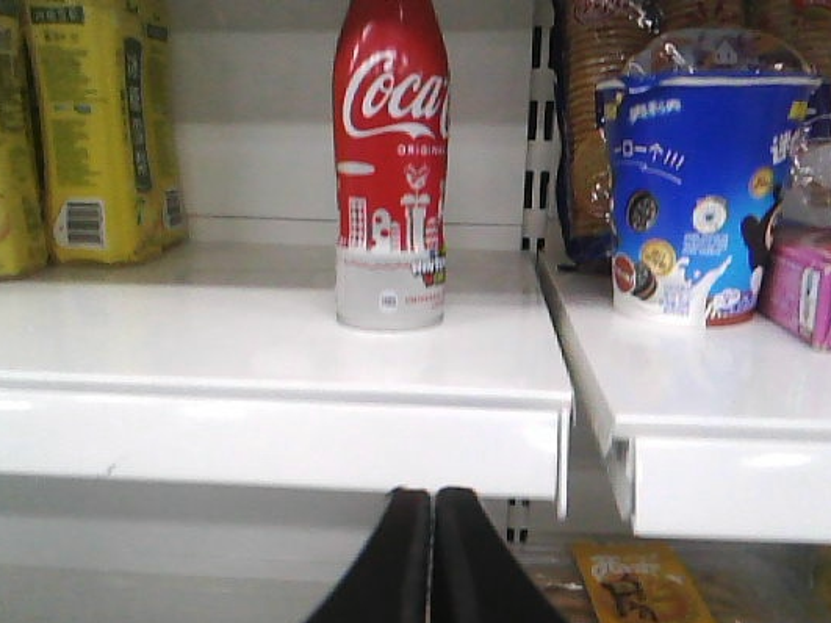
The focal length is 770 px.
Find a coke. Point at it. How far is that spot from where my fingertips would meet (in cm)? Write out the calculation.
Where the fingertips would meet: at (431, 543), depth: about 12.0 cm
Coke: at (392, 63), depth: about 31.7 cm
Ahead = object depth - fingertip depth = 31.7 - 12.0 = 19.7 cm
Right of the fingertips: about -1.6 cm
Down from the fingertips: about -14.7 cm
Distance = sqrt(ahead^2 + right^2 + down^2) = sqrt(19.7^2 + (-1.6)^2 + (-14.7)^2) = 24.6 cm
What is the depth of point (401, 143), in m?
0.326
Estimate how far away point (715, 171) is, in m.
0.330
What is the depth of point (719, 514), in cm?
23.2
